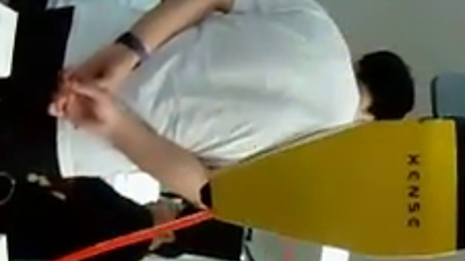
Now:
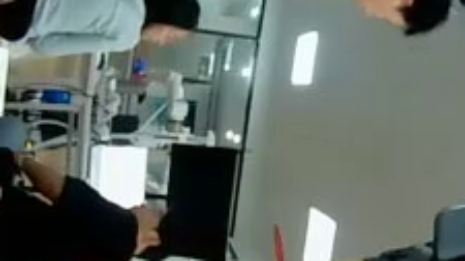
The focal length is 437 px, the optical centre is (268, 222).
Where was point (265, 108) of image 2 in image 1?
hidden
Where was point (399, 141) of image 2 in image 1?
hidden
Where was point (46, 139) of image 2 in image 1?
hidden
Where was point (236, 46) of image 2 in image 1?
hidden
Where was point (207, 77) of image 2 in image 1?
hidden
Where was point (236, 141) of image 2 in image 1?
hidden
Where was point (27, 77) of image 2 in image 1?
hidden
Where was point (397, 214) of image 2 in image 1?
hidden
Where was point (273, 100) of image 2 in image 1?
hidden
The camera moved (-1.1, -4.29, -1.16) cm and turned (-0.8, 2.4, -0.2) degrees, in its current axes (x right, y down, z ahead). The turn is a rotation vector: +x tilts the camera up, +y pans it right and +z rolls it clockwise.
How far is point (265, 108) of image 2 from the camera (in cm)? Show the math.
In image 1: hidden, so can't triangulate
Depth: about 531.8 cm
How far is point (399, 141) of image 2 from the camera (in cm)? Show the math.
In image 1: hidden, so can't triangulate
Depth: about 282.2 cm
